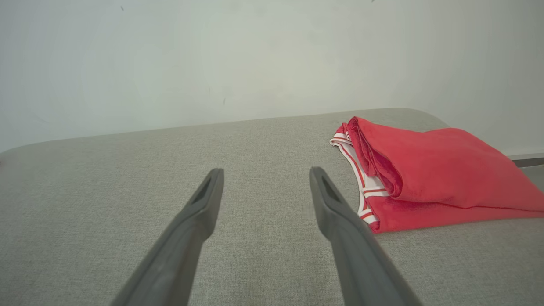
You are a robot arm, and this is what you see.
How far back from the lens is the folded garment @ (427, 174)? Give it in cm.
Approximately 22.1 cm.
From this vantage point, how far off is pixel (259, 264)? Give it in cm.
Roughly 19.5 cm from the viewpoint.
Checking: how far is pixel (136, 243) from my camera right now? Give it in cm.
Depth: 22.3 cm.
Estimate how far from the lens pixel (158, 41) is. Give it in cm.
I'd estimate 53.7 cm.
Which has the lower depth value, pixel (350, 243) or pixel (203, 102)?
Pixel (350, 243) is the nearer one.
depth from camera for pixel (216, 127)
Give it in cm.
45.2 cm, roughly.
